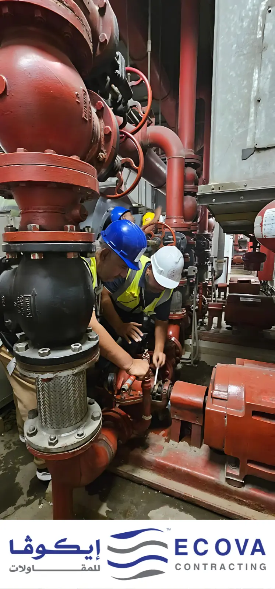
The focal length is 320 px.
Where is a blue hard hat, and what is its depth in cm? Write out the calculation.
Pixel: (126, 241)
Edges: (112, 222), (140, 267)
Apparent size = √((140 − 112)² + (267 − 222)²) = 53 px
Physical size ≈ 24.2 cm
Depth = focal length × physical size / apparent size = 320 × 24.2 / 53 = 146.1 cm
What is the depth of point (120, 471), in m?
1.443
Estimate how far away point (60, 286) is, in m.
0.904
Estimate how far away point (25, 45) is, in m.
0.835
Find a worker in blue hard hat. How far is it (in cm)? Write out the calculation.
Pixel: (112, 267)
Edges: (115, 221), (119, 367)
Apparent size = √((119 − 115)² + (367 − 221)²) = 146 px
Physical size ≈ 67.3 cm
Depth = focal length × physical size / apparent size = 320 × 67.3 / 146 = 147.5 cm
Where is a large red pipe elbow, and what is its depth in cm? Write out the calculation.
Pixel: (172, 170)
Edges: (163, 126), (180, 225)
Apparent size = √((180 − 163)² + (225 − 126)²) = 100 px
Physical size ≈ 76.3 cm
Depth = focal length × physical size / apparent size = 320 × 76.3 / 100 = 244.2 cm
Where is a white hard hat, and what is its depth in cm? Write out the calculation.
Pixel: (167, 266)
Edges: (167, 246), (168, 288)
Apparent size = √((168 − 167)² + (288 − 246)²) = 42 px
Physical size ≈ 25.2 cm
Depth = focal length × physical size / apparent size = 320 × 25.2 / 42 = 192.0 cm
